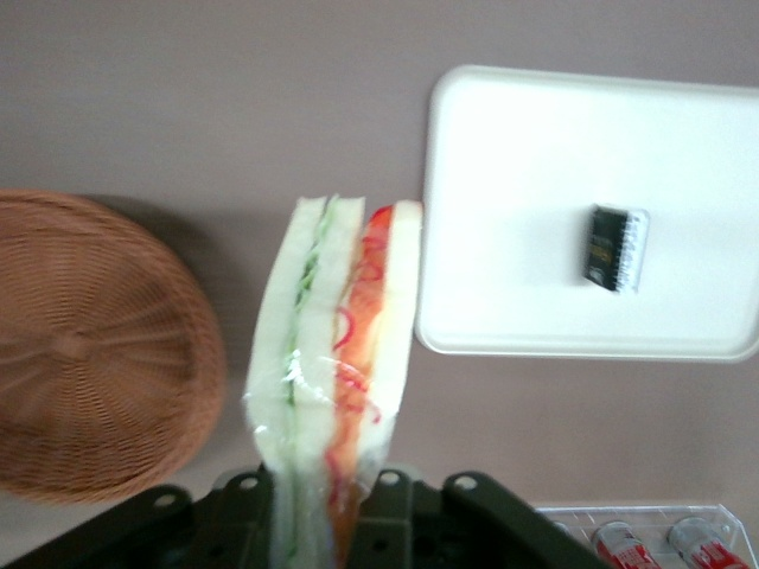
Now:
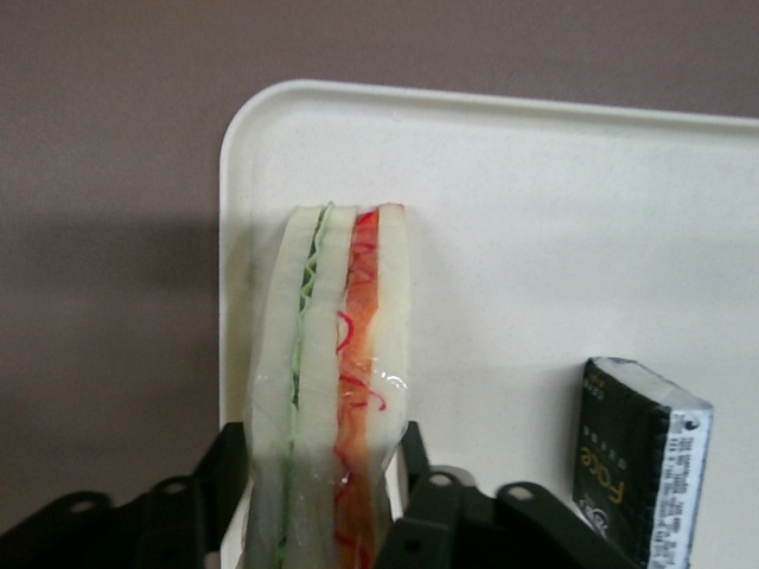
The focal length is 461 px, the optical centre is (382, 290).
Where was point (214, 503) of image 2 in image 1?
on the gripper
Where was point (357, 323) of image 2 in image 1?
moved
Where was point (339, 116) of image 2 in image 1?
[481, 87]
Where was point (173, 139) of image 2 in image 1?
[405, 98]
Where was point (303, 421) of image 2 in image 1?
moved
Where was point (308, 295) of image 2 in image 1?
moved
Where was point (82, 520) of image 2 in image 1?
on the gripper
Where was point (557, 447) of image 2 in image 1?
[575, 250]
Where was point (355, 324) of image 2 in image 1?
moved
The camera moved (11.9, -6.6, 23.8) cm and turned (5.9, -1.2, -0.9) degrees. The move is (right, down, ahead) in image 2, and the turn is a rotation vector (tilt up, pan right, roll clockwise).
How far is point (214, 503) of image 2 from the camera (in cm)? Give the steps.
Match in image 1: it moves with the camera, so can't triangulate
Depth by eye: about 11.9 cm
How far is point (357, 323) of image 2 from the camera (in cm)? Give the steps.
Match in image 1: it moved, so can't triangulate
Depth by eye: about 15.3 cm
